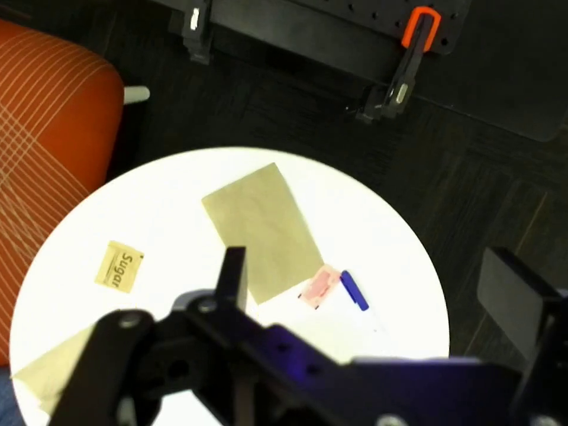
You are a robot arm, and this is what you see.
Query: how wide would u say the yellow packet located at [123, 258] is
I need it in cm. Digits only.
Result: 4.5
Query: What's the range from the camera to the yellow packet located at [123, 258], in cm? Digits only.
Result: 55.9
